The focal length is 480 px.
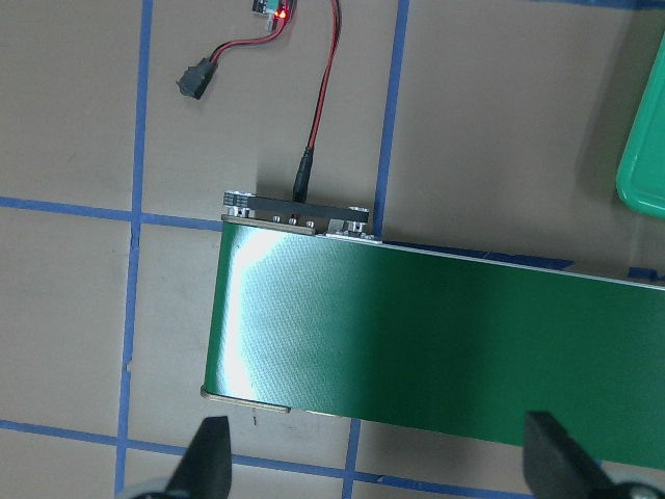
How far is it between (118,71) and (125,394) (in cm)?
32.4

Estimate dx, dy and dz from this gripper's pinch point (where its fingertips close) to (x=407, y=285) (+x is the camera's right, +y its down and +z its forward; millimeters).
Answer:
(46, -30, 230)

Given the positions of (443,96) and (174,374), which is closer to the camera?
(443,96)

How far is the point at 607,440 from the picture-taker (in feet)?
1.284

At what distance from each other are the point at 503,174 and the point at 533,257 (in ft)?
0.273

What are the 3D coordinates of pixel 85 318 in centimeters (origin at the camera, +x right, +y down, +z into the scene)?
(-25.6, 6.9, 49.3)

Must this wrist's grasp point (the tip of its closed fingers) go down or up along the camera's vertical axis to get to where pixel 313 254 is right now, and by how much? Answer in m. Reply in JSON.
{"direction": "up", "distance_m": 0.055}

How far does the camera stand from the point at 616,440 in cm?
39.1

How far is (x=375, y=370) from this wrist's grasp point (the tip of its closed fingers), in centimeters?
24.3

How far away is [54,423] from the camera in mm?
509

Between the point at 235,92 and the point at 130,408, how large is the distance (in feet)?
1.110

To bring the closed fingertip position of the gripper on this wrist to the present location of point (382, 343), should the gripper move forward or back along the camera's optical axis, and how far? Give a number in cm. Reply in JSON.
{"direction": "forward", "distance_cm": 23.6}

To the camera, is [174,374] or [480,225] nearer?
[480,225]

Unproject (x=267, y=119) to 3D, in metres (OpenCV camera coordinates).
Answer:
(-0.064, -0.126, 0.457)

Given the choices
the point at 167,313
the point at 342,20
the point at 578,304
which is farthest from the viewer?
the point at 167,313

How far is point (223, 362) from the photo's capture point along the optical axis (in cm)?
40.7

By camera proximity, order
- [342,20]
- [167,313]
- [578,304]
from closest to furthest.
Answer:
[578,304], [342,20], [167,313]

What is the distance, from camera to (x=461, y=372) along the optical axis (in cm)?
39.3

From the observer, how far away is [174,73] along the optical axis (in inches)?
18.04

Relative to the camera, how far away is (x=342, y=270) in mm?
394

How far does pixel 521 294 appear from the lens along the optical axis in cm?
38.3

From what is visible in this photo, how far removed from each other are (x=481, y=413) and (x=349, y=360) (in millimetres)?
116

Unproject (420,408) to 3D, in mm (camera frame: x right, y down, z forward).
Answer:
(70, 129, 398)

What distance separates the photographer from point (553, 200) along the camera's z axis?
0.446 m

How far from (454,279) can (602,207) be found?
0.173m

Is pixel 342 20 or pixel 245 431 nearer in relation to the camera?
pixel 342 20

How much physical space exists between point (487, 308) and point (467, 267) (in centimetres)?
3.7
